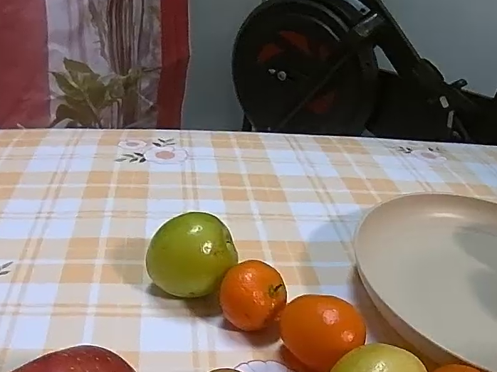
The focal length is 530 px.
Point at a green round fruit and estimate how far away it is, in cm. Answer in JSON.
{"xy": [191, 252], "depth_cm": 27.1}
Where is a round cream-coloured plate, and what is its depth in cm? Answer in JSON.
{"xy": [437, 264], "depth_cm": 32.2}
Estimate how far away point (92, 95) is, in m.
0.877
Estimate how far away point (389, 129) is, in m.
1.306
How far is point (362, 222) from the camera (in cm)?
31.8
